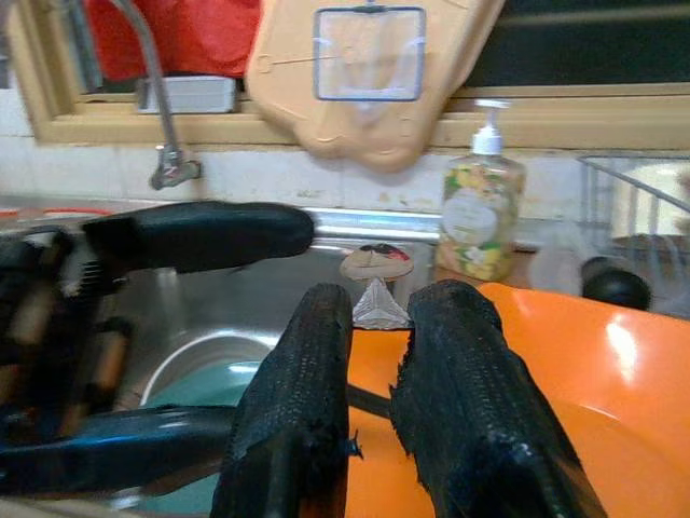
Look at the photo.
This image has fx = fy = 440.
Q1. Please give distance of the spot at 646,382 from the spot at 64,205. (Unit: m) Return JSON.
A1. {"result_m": 0.85}

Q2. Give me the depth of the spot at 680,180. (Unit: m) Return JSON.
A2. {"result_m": 0.41}

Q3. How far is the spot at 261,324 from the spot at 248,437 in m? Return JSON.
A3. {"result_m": 0.56}

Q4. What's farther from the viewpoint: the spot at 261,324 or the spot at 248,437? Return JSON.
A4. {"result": "spot at 261,324"}

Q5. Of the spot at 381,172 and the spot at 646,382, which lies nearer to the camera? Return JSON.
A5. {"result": "spot at 646,382"}

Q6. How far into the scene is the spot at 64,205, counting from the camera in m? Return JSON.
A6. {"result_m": 0.75}

